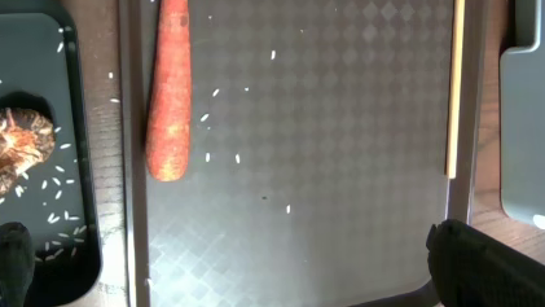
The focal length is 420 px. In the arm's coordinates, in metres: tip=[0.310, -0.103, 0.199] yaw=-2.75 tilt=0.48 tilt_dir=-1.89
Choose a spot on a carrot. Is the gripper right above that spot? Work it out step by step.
Carrot: pixel (170, 112)
Spot straight below the gripper: (138, 116)
Offset right in the picture ≈ 0.019 m
Offset up in the picture ≈ 0.005 m
Picture right, in the arm's axes = (cos(yaw), sin(yaw)) = (cos(-2.75), sin(-2.75)) = (-0.924, -0.382)
Picture up, in the arm's axes = (-sin(yaw), cos(yaw)) = (0.382, -0.924)
Move = offset right · picture right + offset up · picture up = 0.019 · (-0.924, -0.382) + 0.005 · (0.382, -0.924) = (-0.016, -0.012) m
Target = tip + move = (0.310, -0.103) + (-0.016, -0.012) = (0.294, -0.115) m
Length of the move = √((-0.016)² + (-0.012)²) = 0.02000 m
Lined up (within 0.02 m)? 0.02000 ≥ 0.02, so no
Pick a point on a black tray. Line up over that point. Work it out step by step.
Black tray: pixel (276, 241)
Spot straight below the gripper: (138, 116)
Offset right in the picture ≈ 0.107 m
Offset up in the picture ≈ -0.106 m
Picture right, in the arm's axes = (cos(yaw), sin(yaw)) = (cos(-2.75), sin(-2.75)) = (-0.924, -0.382)
Picture up, in the arm's axes = (-sin(yaw), cos(yaw)) = (0.382, -0.924)
Move = offset right · picture right + offset up · picture up = 0.107 · (-0.924, -0.382) + (-0.106) · (0.382, -0.924) = (-0.139, 0.057) m
Target = tip + move = (0.310, -0.103) + (-0.139, 0.057) = (0.171, -0.046) m
Length of the move = √((-0.139)² + 0.057²) = 0.150 m
Already lined up (within 0.02 m)? 0.150 ≥ 0.02, so no
